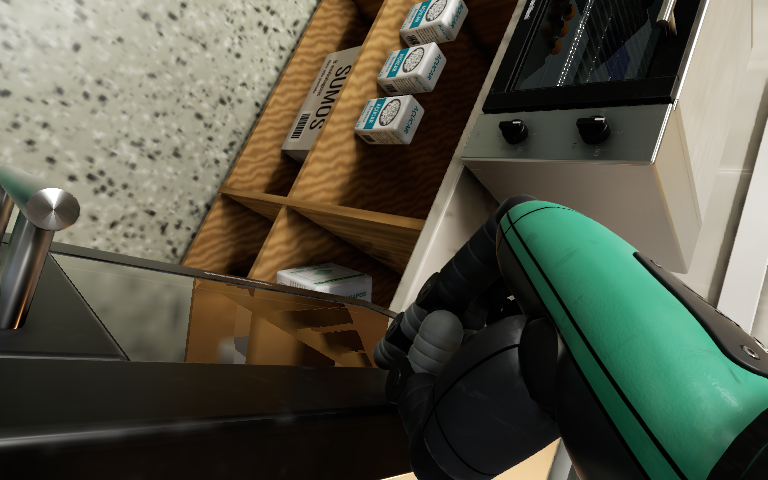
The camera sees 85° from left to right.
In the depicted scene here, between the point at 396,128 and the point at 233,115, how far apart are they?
1.999ft

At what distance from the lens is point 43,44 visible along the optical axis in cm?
95.8

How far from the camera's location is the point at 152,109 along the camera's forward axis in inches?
44.51

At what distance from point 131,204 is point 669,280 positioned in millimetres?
1282

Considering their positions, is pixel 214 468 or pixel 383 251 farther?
pixel 383 251

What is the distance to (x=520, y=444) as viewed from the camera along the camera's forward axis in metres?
0.095

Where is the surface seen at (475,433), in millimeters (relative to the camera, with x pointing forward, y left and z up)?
(98, -21, -45)

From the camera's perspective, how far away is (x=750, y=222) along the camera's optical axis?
0.899 meters

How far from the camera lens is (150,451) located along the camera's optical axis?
93 mm

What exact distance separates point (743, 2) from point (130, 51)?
4.158 ft

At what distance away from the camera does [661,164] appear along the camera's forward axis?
447mm

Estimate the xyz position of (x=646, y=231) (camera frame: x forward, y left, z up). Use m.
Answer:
(0.571, -0.356, 0.012)

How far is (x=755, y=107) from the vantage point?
1002 mm

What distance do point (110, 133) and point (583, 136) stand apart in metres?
1.112

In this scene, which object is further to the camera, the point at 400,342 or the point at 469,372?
the point at 400,342

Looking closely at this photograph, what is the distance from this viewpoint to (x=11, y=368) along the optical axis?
100 millimetres

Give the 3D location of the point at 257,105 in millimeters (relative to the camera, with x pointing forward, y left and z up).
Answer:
(1332, 401, 426)

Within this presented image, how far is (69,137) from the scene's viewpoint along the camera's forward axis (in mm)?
1017

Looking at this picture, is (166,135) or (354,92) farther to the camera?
(166,135)

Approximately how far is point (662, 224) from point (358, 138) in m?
0.714

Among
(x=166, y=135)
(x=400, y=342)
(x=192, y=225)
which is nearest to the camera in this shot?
(x=400, y=342)

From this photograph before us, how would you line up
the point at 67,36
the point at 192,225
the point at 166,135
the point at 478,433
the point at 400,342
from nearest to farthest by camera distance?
1. the point at 478,433
2. the point at 400,342
3. the point at 67,36
4. the point at 166,135
5. the point at 192,225
